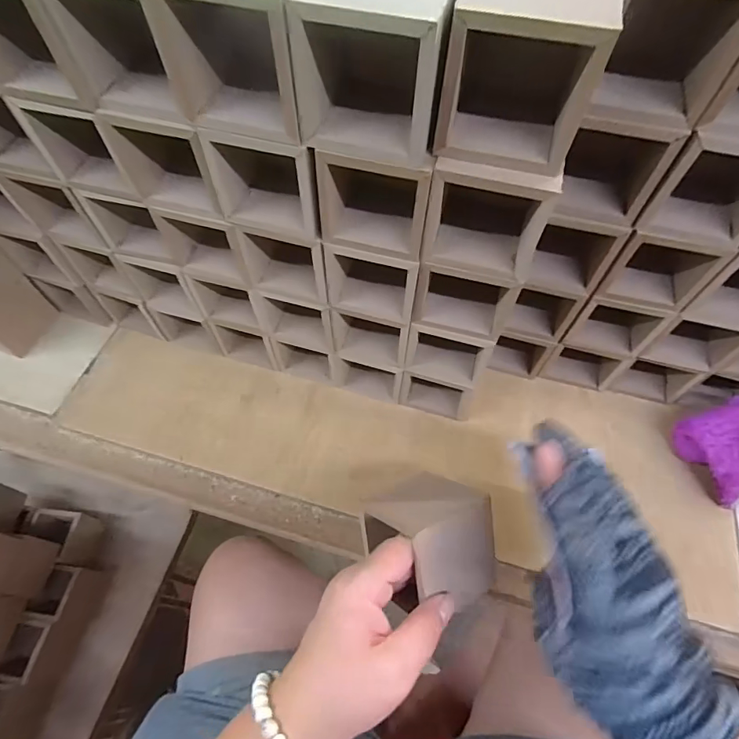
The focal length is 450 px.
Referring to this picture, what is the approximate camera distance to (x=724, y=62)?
213 millimetres

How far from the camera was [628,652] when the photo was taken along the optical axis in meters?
0.195

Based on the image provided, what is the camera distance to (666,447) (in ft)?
1.330

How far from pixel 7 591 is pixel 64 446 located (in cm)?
21.2

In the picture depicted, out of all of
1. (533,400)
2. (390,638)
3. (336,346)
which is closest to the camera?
(390,638)

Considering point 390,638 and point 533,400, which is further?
point 533,400

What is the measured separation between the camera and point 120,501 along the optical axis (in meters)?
0.628

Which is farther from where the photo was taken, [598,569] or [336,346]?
[336,346]

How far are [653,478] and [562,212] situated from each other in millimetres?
257

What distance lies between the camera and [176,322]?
0.444m

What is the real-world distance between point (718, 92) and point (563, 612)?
26.1 cm

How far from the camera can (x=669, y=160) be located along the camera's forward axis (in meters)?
0.251

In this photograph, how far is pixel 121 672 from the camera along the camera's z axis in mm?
532

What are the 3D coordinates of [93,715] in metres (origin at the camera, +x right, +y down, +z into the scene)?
(-0.320, 0.401, 0.506)

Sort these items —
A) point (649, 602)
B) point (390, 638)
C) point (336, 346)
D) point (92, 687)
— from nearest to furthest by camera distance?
point (649, 602) → point (390, 638) → point (336, 346) → point (92, 687)

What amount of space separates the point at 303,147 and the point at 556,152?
4.82 inches

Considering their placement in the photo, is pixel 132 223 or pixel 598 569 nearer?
pixel 598 569

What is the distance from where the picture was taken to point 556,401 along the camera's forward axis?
432 millimetres

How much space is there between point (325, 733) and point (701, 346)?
400 mm

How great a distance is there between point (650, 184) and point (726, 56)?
0.065 m

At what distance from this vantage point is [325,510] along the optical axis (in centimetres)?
37.5

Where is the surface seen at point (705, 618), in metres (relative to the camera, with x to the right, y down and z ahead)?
(0.255, 0.189, 0.340)

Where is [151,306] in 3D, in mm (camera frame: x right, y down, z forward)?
(-201, -58, 409)
